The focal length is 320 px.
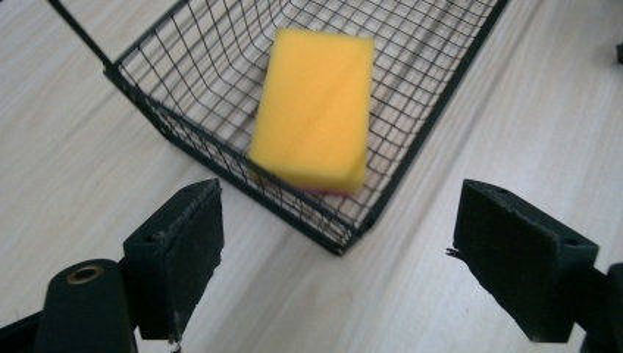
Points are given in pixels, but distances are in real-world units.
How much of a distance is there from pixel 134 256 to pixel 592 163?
286 mm

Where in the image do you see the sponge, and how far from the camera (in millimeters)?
(316,111), 197 millimeters

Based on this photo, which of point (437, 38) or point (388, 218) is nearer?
point (388, 218)

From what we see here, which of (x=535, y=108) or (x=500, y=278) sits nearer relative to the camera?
(x=500, y=278)

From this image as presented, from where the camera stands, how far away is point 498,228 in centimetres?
7.9

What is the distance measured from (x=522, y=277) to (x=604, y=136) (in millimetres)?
236

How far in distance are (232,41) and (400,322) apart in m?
0.232

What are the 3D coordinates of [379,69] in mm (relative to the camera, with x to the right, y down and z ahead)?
(53, -83, 246)

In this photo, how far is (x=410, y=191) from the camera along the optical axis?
216 mm

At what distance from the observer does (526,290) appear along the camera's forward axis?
71mm

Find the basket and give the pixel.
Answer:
(184, 140)

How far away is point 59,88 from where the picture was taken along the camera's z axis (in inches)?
9.40

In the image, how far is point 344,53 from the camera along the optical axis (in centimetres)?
21.2

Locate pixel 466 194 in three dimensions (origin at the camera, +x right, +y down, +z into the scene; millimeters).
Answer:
(44, 5, 91)

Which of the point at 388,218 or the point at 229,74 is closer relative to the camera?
the point at 388,218

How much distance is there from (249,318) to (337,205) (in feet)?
0.287

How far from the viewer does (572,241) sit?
64 mm

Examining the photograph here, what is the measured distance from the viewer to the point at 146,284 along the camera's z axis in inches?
2.51

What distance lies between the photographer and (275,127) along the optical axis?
0.193 meters
